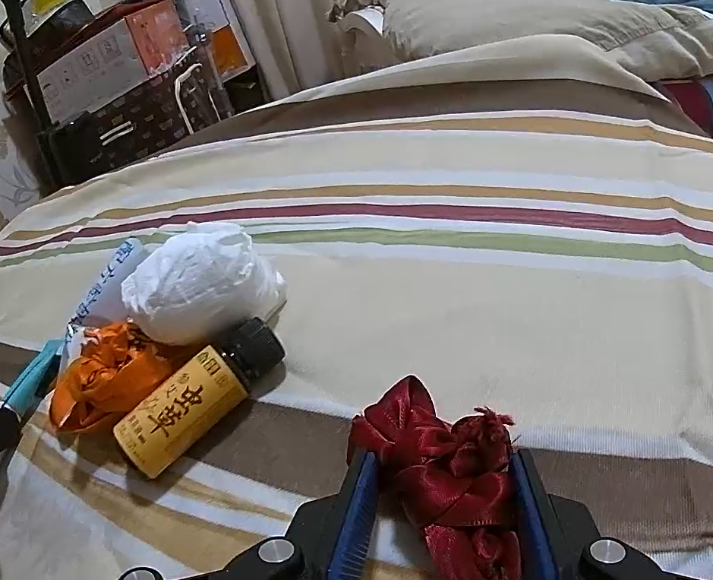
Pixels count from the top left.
[request] I'm trying to figure out if point x=70, y=124 or point x=283, y=94 is closer to the camera. Which?
[reply] Out of point x=70, y=124 and point x=283, y=94, closest to the camera is point x=70, y=124.
[request] Less than 19 centimeters between the lens and point x=475, y=540? Write 1 for yes and 0 for no.
[reply] 1
[request] Depth reading at point x=490, y=22?
[reply] The z-distance from the camera to point x=490, y=22 is 43.4 centimeters.
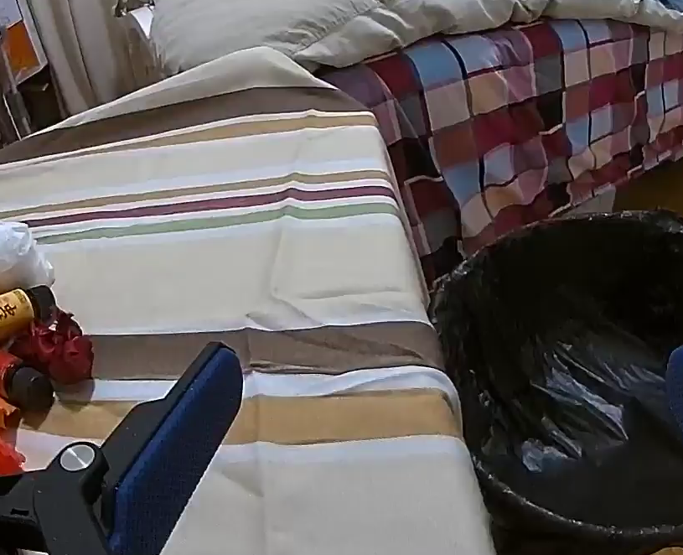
[request] I'm trying to figure out if point x=335, y=111 or point x=73, y=427 is closer to the camera. Which?
[reply] Out of point x=335, y=111 and point x=73, y=427, closest to the camera is point x=73, y=427.
[request] Less than 26 centimeters between the lens and point x=278, y=135? Write 1 for yes and 0 for no.
[reply] 0
[request] Depth reading at point x=244, y=548?
[reply] The z-distance from the camera to point x=244, y=548 is 17.5 centimeters.
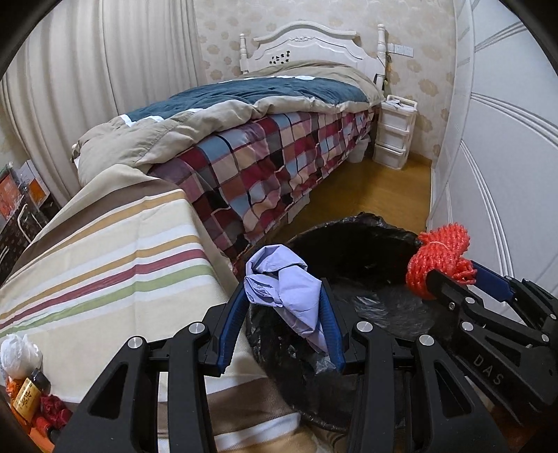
[request] I'm trying to figure out if point x=421, y=192 or point x=265, y=73 is closer to the camera. Which?
[reply] Out of point x=421, y=192 and point x=265, y=73, closest to the camera is point x=421, y=192.
[request] Less than 36 centimeters between the lens and point x=345, y=385? Write 1 for yes and 0 for no.
[reply] 1
[request] Depth reading at point x=389, y=287?
[reply] The z-distance from the camera to point x=389, y=287 is 31.2 centimeters.
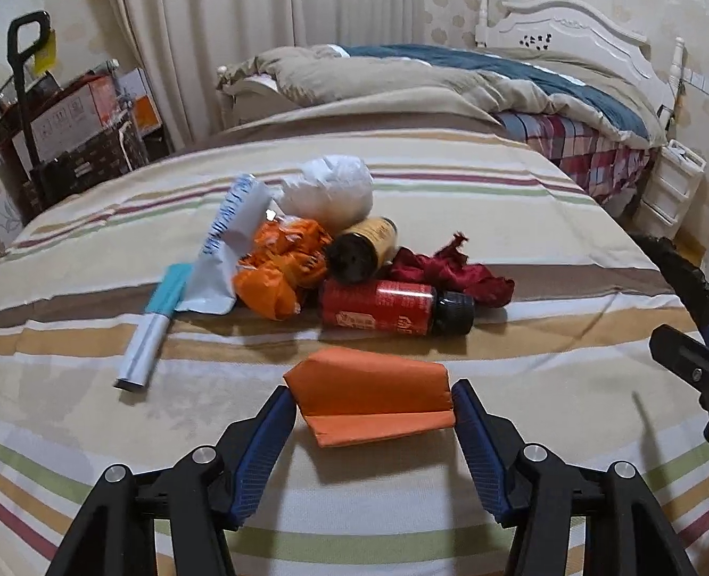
[request] I'm trying to figure out if point x=487, y=430 or point x=559, y=393 is closer to the camera. Which?
[reply] Out of point x=487, y=430 and point x=559, y=393, closest to the camera is point x=487, y=430.
[request] Less than 40 centimeters between the lens and point x=243, y=217? Write 1 for yes and 0 for no.
[reply] 1
[request] Depth reading at point x=163, y=483?
[reply] The z-distance from the camera to point x=163, y=483 is 6.3 centimeters.
